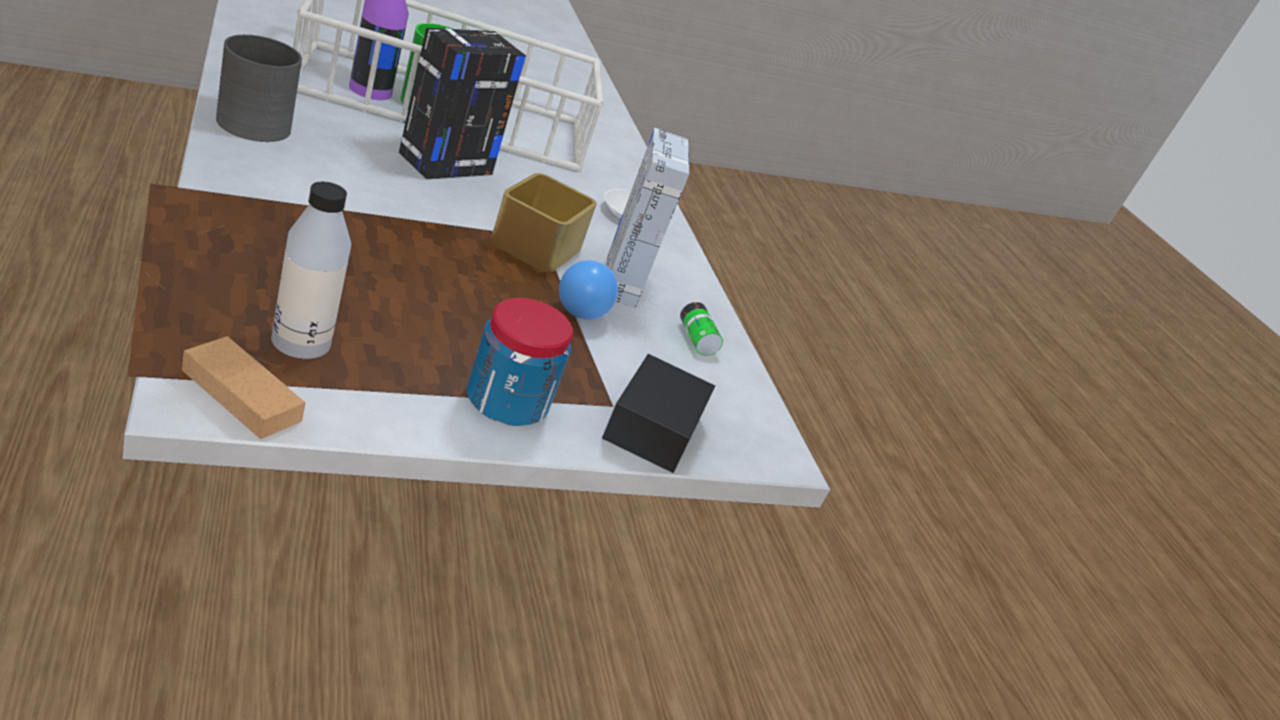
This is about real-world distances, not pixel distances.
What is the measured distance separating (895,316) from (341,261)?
117.47 inches

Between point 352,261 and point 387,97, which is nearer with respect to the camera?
point 352,261

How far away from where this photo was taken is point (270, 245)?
103.8 centimetres

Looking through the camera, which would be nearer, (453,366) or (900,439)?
(453,366)

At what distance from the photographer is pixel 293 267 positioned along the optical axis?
864 mm

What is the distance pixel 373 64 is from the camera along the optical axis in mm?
1322

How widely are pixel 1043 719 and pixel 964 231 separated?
2783mm

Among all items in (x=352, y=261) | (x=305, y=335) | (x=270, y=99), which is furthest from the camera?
(x=270, y=99)

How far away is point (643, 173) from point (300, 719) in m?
1.098

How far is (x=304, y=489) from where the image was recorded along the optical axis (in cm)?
204.1

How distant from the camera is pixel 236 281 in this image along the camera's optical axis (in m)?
0.972

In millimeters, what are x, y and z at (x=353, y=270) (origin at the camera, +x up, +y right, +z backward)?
(93, -299, -1052)

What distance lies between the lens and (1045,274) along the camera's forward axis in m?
4.473

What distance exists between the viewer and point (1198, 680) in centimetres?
251.3

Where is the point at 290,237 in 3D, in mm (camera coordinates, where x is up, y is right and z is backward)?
(104, -297, -858)

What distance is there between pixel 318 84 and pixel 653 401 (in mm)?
744

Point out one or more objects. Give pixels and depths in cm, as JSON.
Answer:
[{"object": "box", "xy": [460, 102], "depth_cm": 122.3}, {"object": "mug", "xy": [258, 88], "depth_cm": 116.2}]

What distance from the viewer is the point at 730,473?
0.989 m
